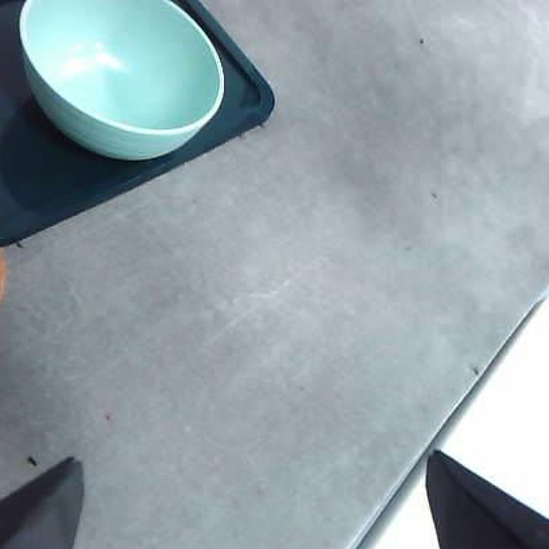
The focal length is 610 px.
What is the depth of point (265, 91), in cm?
48.2
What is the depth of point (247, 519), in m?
0.339
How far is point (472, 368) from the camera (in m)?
0.465
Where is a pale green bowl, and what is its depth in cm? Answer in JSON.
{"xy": [126, 73], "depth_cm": 42.4}
